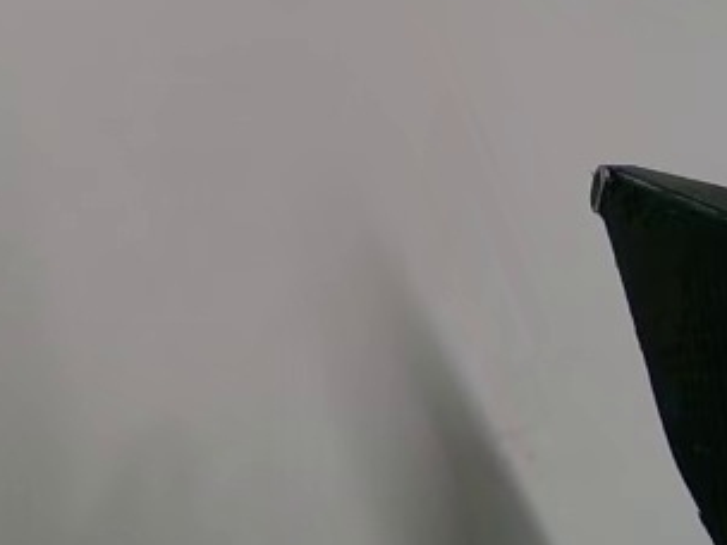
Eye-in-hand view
1. Kindly provide the distance between the surface at (656, 228) and the surface at (283, 405).
Around 5.6 centimeters.
2. does the surface at (283, 405) exceed 8 centimeters in distance from the camera
Reply YES or NO.
YES.
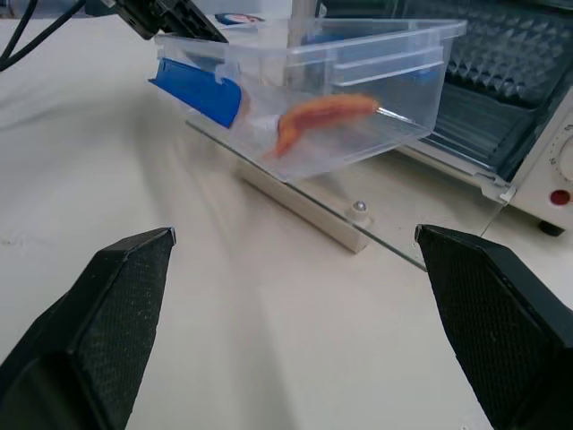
3. Kindly provide the distance between the surface at (303, 268) and the surface at (215, 65).
Around 14.5 centimeters.
4. does the surface at (213, 190) exceed 20 centimeters in distance from the camera
Reply YES or NO.
YES.
